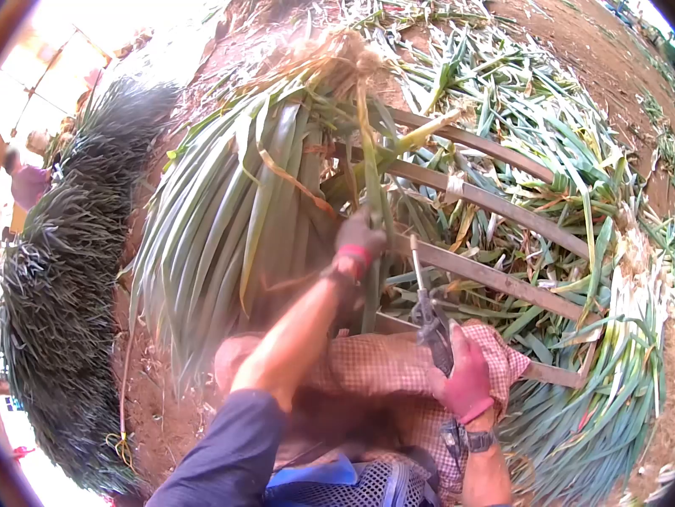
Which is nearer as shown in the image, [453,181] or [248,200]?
[248,200]

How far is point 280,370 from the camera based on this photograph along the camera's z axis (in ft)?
0.893

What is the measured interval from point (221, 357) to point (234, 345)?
0.029 meters

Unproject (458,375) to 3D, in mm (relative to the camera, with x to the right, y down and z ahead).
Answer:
(166, 169, 300)

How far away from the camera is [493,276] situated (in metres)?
0.485

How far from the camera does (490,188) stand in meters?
0.737

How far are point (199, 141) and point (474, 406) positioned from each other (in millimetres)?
665

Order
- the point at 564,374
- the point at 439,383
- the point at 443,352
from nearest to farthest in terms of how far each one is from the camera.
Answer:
the point at 439,383 < the point at 443,352 < the point at 564,374

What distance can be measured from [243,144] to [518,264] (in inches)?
33.00

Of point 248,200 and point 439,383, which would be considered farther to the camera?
point 248,200

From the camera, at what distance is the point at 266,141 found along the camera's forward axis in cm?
40.9

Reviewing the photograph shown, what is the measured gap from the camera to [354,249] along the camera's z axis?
40.0 centimetres

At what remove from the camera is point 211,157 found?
0.408 metres

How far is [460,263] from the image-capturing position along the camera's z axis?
1.638ft

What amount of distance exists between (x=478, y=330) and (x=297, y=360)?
345 mm

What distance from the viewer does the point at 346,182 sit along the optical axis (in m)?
0.530

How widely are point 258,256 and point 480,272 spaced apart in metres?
0.449

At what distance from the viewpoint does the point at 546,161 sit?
1.736ft

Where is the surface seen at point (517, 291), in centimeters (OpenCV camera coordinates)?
(39.6, 8.2, 46.4)

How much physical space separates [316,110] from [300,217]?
0.225m

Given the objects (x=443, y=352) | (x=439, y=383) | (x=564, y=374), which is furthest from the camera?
(x=564, y=374)

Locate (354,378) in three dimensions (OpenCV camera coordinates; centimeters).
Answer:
(2.4, 18.7, 35.7)

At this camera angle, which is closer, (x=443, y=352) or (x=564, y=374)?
(x=443, y=352)
